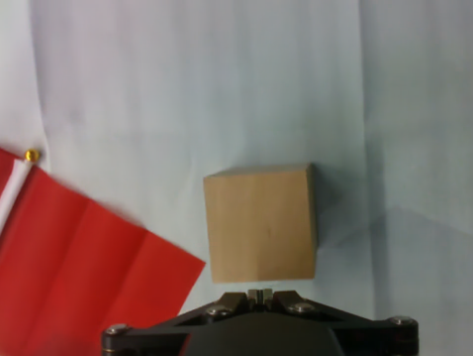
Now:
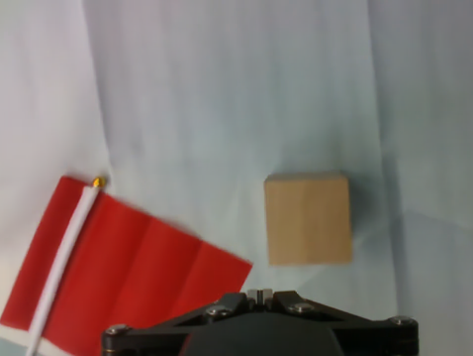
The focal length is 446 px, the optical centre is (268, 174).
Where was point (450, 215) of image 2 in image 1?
[443, 220]
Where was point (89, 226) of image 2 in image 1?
[20, 206]
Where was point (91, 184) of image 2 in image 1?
[23, 158]
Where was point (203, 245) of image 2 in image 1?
[148, 236]
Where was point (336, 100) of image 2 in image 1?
[313, 73]
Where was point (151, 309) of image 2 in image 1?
[87, 307]
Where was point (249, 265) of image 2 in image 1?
[202, 262]
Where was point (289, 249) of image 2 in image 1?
[235, 249]
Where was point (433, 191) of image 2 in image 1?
[424, 190]
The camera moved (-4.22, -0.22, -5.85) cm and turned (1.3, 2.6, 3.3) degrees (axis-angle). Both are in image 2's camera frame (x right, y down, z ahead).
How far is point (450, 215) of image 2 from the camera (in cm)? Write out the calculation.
Match in image 1: (443, 220)
Lens distortion: small
Corrected for the turn = (443, 220) rotated by (-1.3, -2.6, -3.3) degrees = (423, 220)
Disparity in x = 423 - 450 = -27 px
Pixels from centre = 423 - 268 = 155 px
Depth = (focal length * move right - pixels from centre * move ahead) / disparity = (446 * (-4.22) - 155 * (-5.85)) / (-27) = (-1882.12 - (-906.75)) / (-27) = -975.37 / (-27) = 36.1 cm
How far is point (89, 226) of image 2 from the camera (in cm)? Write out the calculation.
Match in image 1: (20, 206)
Lens distortion: small
Corrected for the turn = (20, 206) rotated by (-1.3, -2.6, -3.3) degrees = (-5, 232)
Disparity in x = -5 - 89 = -94 px
Pixels from centre = -5 - 268 = -273 px
Depth = (focal length * move right - pixels from centre * move ahead) / disparity = (446 * (-4.22) - (-273) * (-5.85)) / (-94) = (-1882.12 - 1597.05) / (-94) = -3479.17 / (-94) = 37.0 cm
